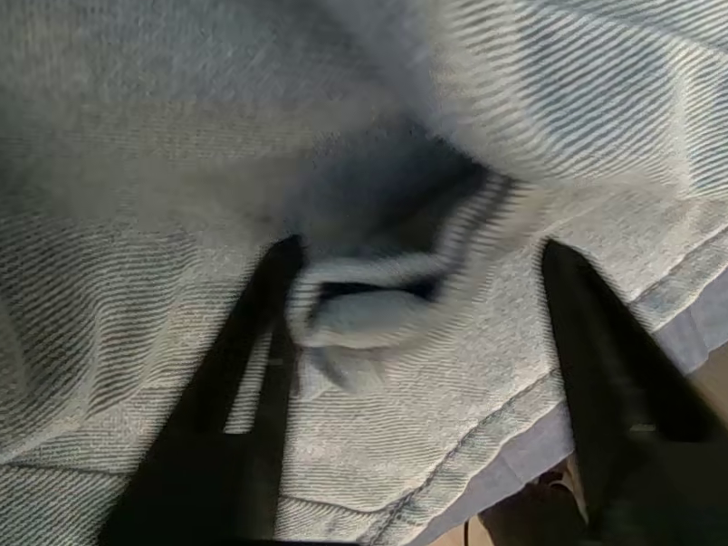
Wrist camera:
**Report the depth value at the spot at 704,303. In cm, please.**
About 20.7 cm from the camera.

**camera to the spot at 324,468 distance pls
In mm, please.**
About 178 mm.

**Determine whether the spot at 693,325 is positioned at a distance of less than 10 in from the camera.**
yep

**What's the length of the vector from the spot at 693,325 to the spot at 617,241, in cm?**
roughly 8.4 cm

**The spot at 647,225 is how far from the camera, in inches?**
It's 6.1 in away.

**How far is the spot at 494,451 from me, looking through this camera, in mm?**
It's about 201 mm away.

